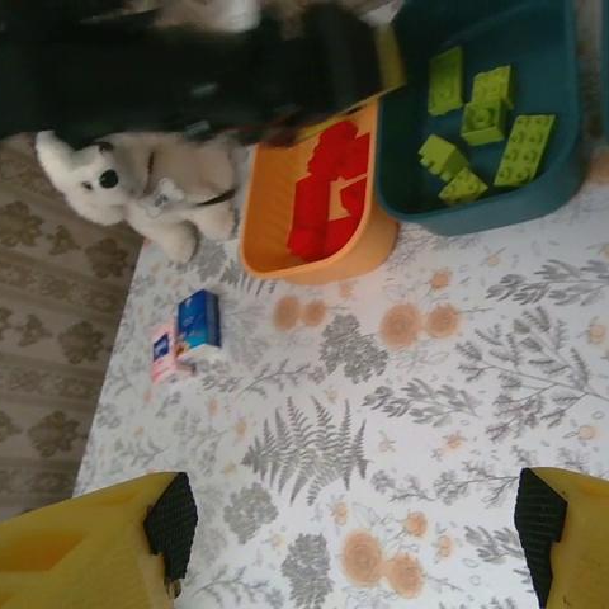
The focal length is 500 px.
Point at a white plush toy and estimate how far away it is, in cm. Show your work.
Position in the image: (161, 183)
Edges: (65, 196), (230, 199)
Size in the image = sqrt((230 - 65)**2 + (199 - 196)**2) = 165 px
True size ~ 18.9 cm
Distance = focal length * true size / size in the image = 500 * 18.9 / 165 = 57.3 cm
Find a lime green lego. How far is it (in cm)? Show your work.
Position in the image: (528, 140)
Edges: (506, 144), (541, 156)
Size in the image = sqrt((541 - 506)**2 + (156 - 144)**2) = 37 px
True size ~ 3.2 cm
Distance = focal length * true size / size in the image = 500 * 3.2 / 37 = 43.2 cm
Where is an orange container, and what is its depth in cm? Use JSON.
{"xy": [265, 256], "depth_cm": 50.6}
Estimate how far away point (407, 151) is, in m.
0.45
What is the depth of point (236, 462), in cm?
51.5
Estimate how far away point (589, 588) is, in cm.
6.9
